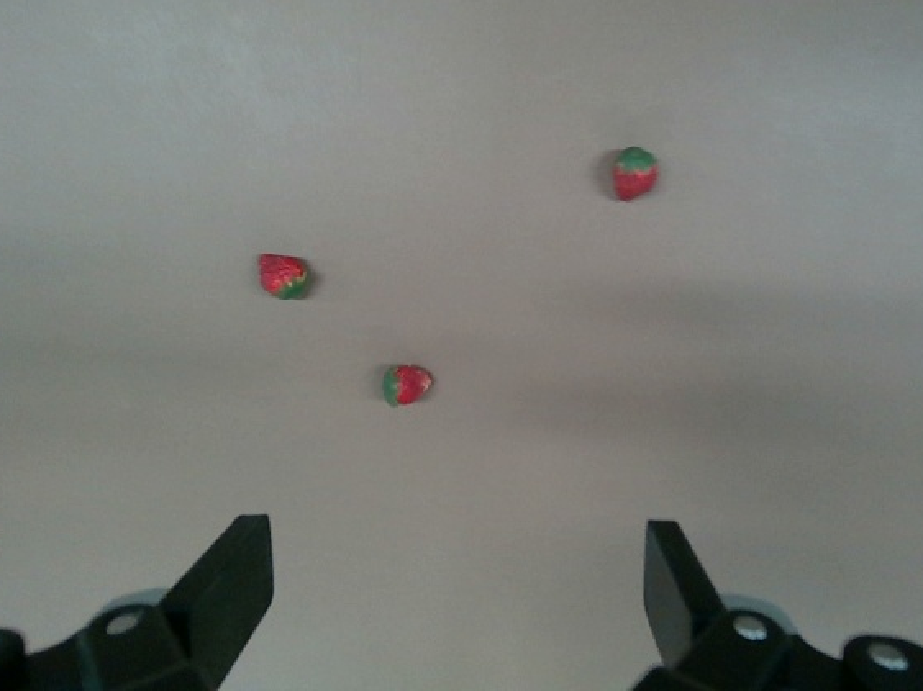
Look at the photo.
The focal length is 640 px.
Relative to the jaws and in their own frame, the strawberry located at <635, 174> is 104 mm right, 115 mm up and 292 mm forward.
